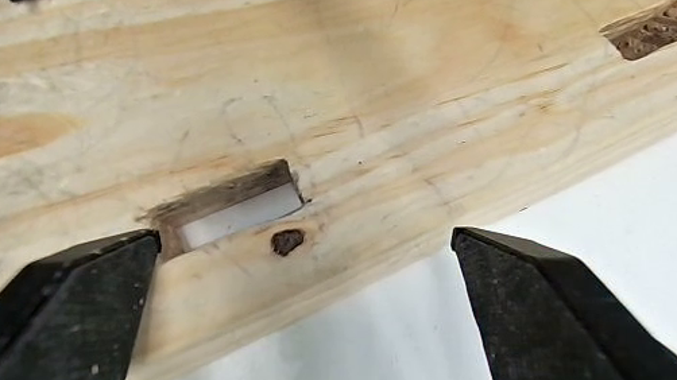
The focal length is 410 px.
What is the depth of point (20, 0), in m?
0.127
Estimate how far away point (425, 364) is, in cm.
11.5
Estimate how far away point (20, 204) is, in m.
0.105
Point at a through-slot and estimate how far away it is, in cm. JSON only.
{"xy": [228, 205], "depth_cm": 11.3}
